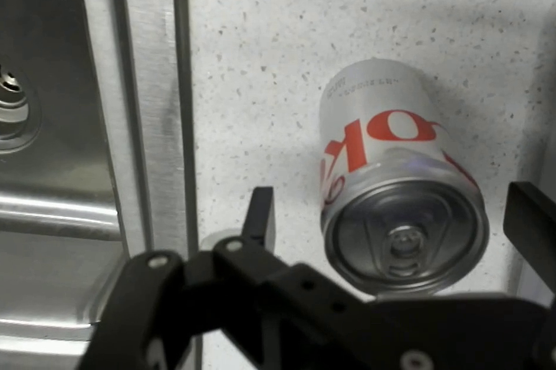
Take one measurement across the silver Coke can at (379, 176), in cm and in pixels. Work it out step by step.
True size ≈ 5.0 cm
Endpoints: (319, 180), (466, 171)
Size in the image = √((466 - 319)² + (180 - 171)²) = 147 px
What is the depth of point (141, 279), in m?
0.099
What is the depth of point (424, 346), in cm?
7.1
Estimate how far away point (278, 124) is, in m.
0.239
